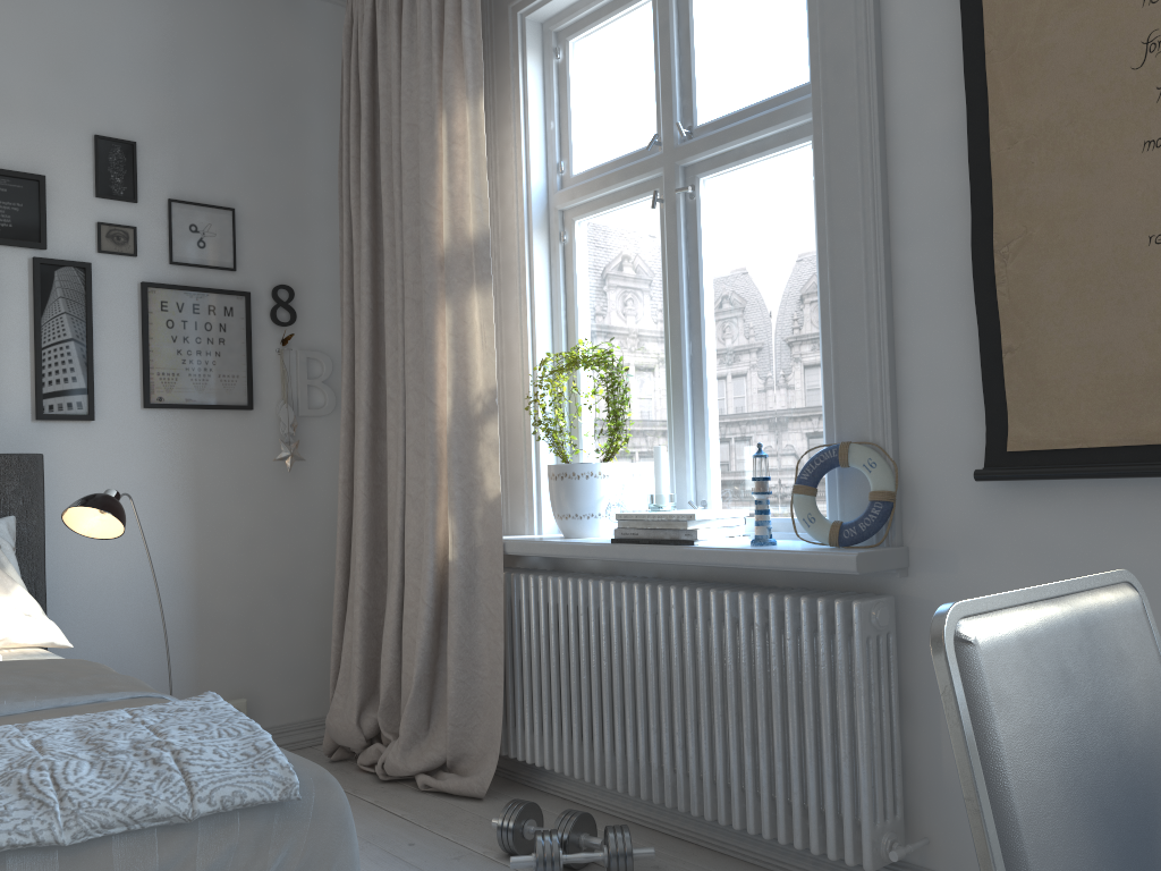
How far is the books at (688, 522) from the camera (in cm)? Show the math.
Edges: (617, 523), (745, 519)
True size ≈ 32.2 cm
Apparent size = sqrt((745 - 617)^2 + (523 - 519)^2) = 128 px
Focal length ≈ 1010 px
Distance = focal length * true size / apparent size = 1010 * 32.2 / 128 = 254.1 cm
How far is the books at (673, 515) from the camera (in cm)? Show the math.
Edges: (615, 514), (748, 514)
True size ≈ 33.4 cm
Apparent size = 748 - 615 = 133 px
Distance = focal length * true size / apparent size = 1010 * 33.4 / 133 = 253.6 cm
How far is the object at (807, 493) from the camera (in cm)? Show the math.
Edges: (792, 494), (896, 494)
True size ≈ 22.3 cm
Apparent size = 896 - 792 = 104 px
Distance = focal length * true size / apparent size = 1010 * 22.3 / 104 = 216.6 cm
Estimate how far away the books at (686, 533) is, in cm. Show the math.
Edges: (614, 535), (744, 533)
True size ≈ 33.0 cm
Apparent size = sqrt((744 - 614)^2 + (535 - 533)^2) = 130 px
Distance = focal length * true size / apparent size = 1010 * 33.0 / 130 = 256.4 cm
